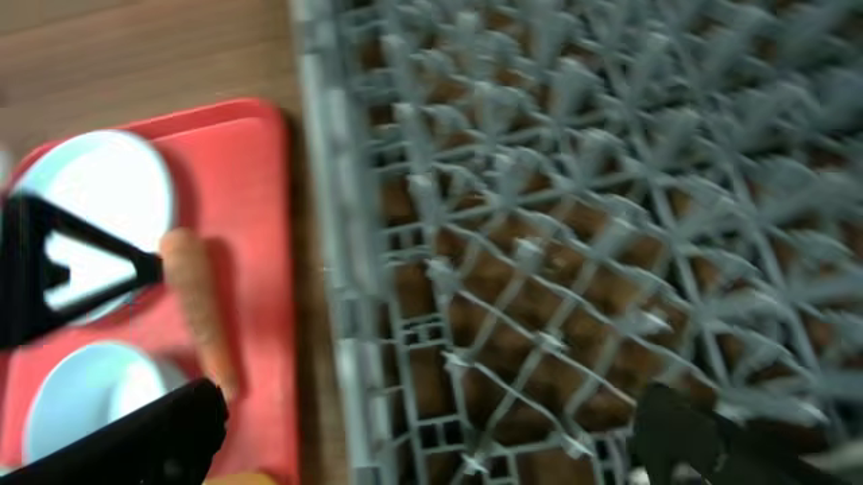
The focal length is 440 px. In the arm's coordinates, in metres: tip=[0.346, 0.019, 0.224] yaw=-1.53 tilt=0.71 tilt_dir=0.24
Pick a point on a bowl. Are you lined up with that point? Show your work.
Bowl: pixel (109, 379)
Spot straight below the gripper: (480, 372)
Error right in the image ≈ -0.305 m
Error up in the image ≈ -0.010 m
Image right, in the arm's axes = (cos(yaw), sin(yaw)) = (cos(-1.53), sin(-1.53)) = (0.041, -0.999)
Image up, in the arm's axes = (-sin(yaw), cos(yaw)) = (0.999, 0.041)
Move = error right × image right + error up × image up = -0.305 × (0.041, -0.999) + (-0.010) × (0.999, 0.041) = (-0.022, 0.304) m
Goal = tip + move = (0.346, 0.019) + (-0.022, 0.304) = (0.324, 0.323) m
Length of the move = √((-0.022)² + 0.304²) = 0.305 m
Lined up (within 0.02 m)? 0.305 ≥ 0.02, so no
